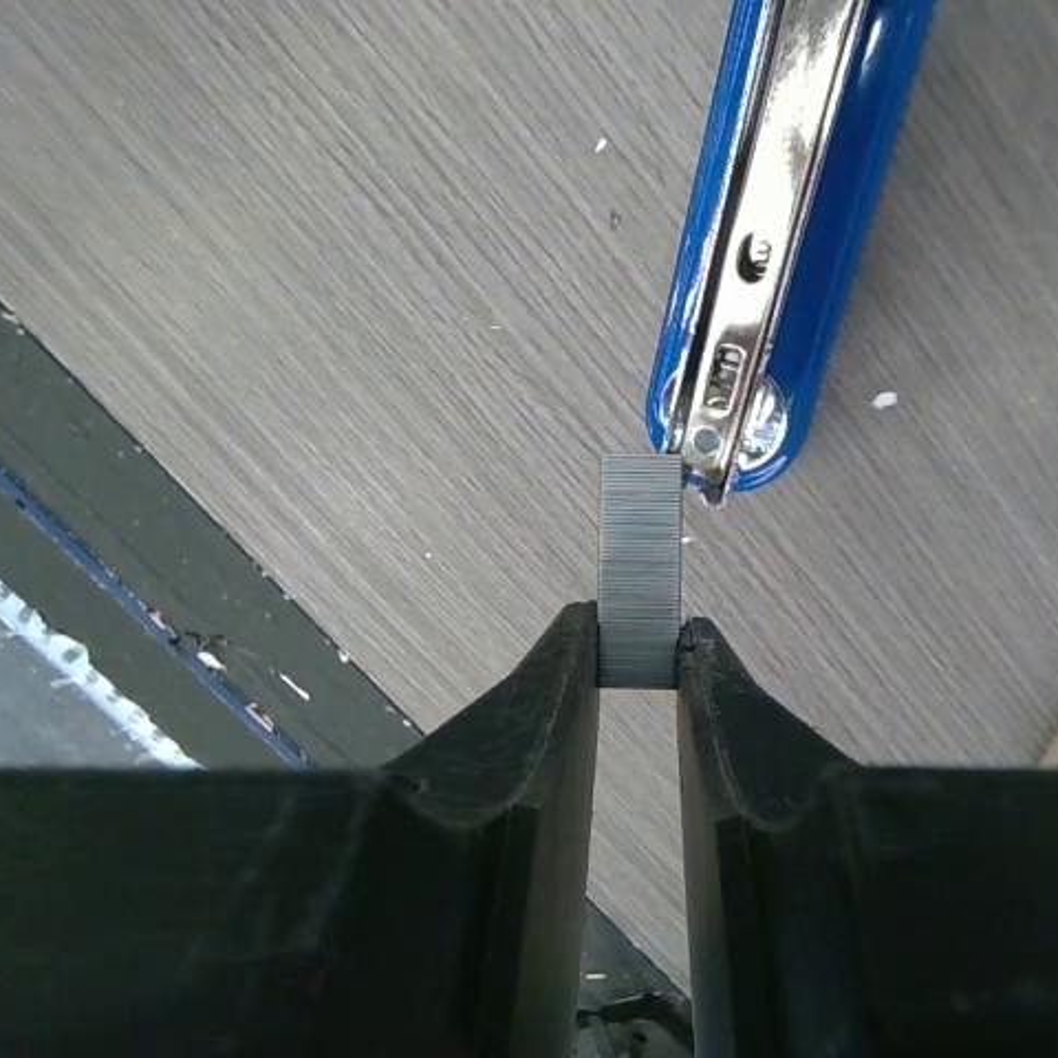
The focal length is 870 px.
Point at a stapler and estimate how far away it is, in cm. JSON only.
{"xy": [814, 71], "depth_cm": 13.8}
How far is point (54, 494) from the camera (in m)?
0.283
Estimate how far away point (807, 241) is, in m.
0.158
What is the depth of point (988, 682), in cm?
21.7
